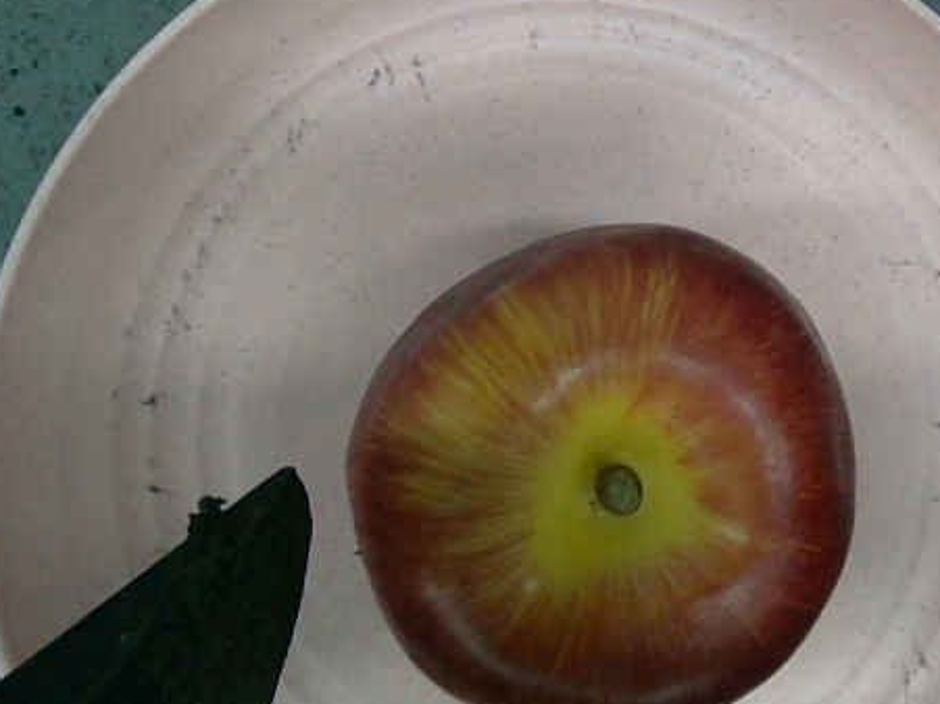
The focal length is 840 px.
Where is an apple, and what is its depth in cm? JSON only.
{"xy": [601, 444], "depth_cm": 10.8}
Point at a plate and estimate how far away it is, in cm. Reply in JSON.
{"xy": [457, 76], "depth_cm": 18.3}
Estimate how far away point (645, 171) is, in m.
0.189
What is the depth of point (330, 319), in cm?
17.7
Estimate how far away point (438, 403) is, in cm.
10.9
